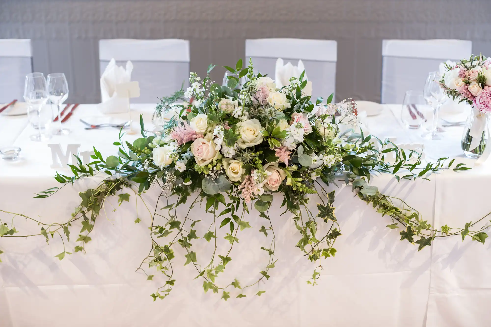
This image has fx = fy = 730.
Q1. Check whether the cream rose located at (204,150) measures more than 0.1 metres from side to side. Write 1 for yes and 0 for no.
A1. 0

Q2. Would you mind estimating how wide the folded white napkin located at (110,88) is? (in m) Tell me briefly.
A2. 0.11 metres wide.

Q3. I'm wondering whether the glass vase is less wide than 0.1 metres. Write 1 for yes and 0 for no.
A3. 1

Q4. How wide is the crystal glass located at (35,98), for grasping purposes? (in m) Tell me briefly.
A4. Approximately 0.07 metres.

